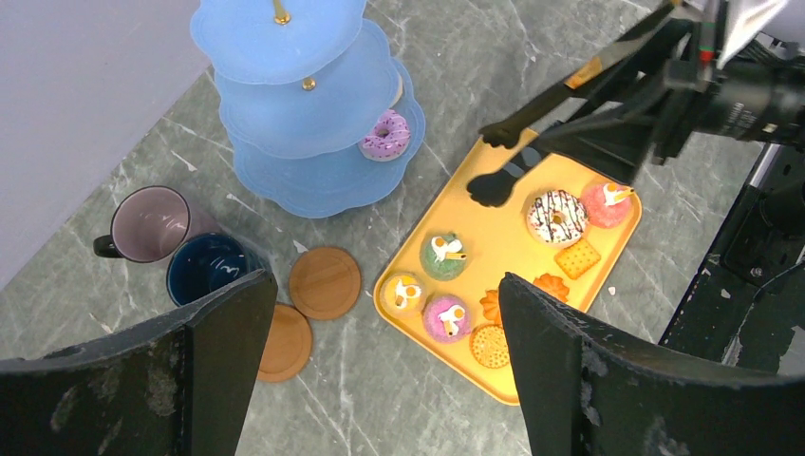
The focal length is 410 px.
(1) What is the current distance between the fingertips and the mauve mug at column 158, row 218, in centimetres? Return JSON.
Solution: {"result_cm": 44.6}
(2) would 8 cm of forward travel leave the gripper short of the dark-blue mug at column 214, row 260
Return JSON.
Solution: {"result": true}
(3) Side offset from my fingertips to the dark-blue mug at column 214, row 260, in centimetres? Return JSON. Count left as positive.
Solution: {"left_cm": 21.8}
